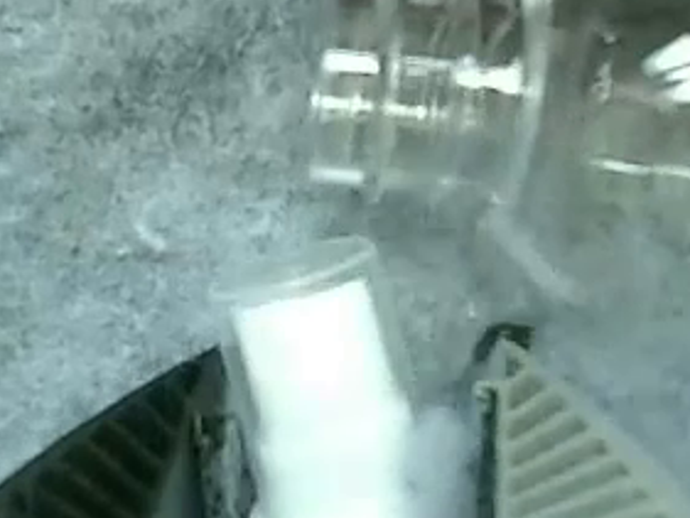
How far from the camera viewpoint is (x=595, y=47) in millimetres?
91

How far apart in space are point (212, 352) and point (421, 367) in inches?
0.88

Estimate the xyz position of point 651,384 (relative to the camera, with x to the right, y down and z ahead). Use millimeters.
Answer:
(33, 13, 122)

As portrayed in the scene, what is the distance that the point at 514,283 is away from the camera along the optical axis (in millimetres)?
118

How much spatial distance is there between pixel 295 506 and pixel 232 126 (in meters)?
0.038

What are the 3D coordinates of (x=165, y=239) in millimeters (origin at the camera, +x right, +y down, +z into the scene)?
(-19, -2, 115)

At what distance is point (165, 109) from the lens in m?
0.112

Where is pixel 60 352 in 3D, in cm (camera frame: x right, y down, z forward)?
(-3.0, 1.0, 11.7)

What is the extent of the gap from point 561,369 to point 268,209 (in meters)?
0.036

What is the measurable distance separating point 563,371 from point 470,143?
38 millimetres

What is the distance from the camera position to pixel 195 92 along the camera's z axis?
0.367 feet

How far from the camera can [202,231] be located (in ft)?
0.377

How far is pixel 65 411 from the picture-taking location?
0.119 metres

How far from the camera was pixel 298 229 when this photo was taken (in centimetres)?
11.6

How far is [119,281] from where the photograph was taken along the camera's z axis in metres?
0.116

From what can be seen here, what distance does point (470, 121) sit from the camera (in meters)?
0.092

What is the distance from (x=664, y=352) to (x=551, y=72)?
1.69 inches
